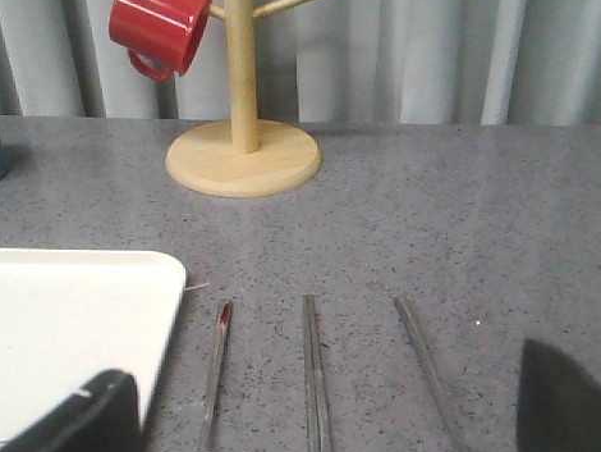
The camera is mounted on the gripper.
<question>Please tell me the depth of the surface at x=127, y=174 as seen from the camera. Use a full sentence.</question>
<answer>From the lens, the surface at x=127, y=174 is about 59.6 cm away.</answer>
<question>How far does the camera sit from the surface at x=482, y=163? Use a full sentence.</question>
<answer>Relative to the camera, the surface at x=482, y=163 sits at a depth of 62.2 cm.</answer>
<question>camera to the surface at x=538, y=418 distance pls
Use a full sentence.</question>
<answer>In this image, the depth of the surface at x=538, y=418 is roughly 10.5 cm.</answer>
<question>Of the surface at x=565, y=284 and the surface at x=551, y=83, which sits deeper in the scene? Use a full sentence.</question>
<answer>Between the surface at x=565, y=284 and the surface at x=551, y=83, the object deeper in the scene is the surface at x=551, y=83.</answer>
